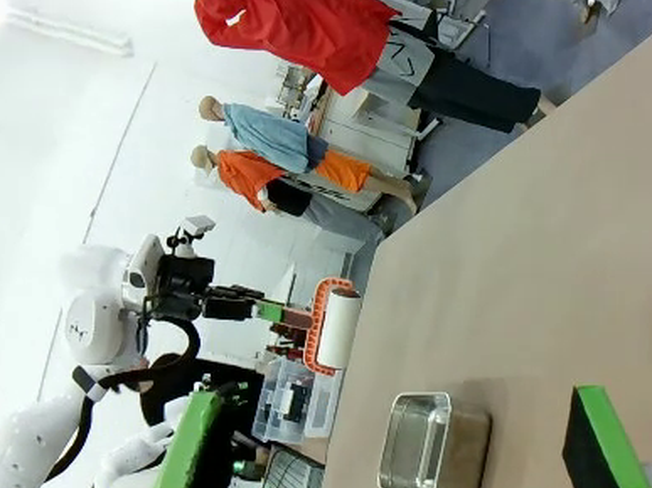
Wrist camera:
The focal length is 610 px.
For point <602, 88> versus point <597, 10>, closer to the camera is point <602, 88>.
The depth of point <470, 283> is 784 mm.
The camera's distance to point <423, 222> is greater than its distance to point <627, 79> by 529 mm.
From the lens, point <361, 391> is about 1123 mm away.
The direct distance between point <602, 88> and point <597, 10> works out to 2081 mm.
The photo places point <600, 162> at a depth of 557 mm.
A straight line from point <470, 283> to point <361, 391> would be 425 mm long.
